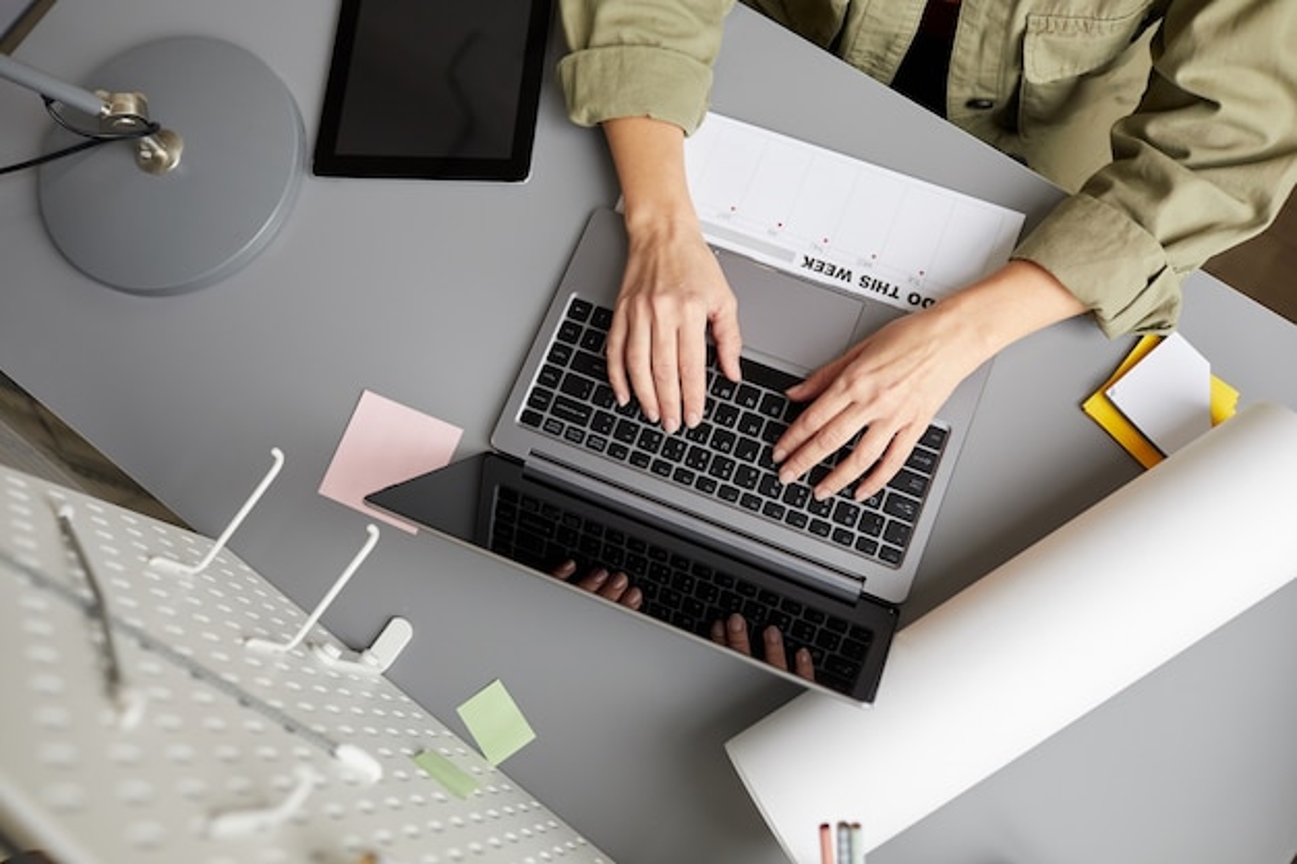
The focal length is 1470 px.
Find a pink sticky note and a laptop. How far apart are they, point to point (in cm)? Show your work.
Pink sticky note: at (386, 452), depth ~ 106.1 cm
Laptop: at (703, 477), depth ~ 100.5 cm
Difference in the image plane ~ 22.7 cm
Depth difference = 106.1 - 100.5 = 5.6 cm
Total distance = sqrt(difference in the image plane**2 + depth difference**2) = sqrt(22.7**2 + 5.6**2) = 23.4 cm
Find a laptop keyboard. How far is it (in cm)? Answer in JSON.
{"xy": [724, 442], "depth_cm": 101.1}
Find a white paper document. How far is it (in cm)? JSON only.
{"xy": [840, 214], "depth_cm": 105.3}
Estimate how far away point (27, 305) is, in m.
1.106
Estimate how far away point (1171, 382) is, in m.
1.013
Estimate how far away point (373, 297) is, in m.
1.088
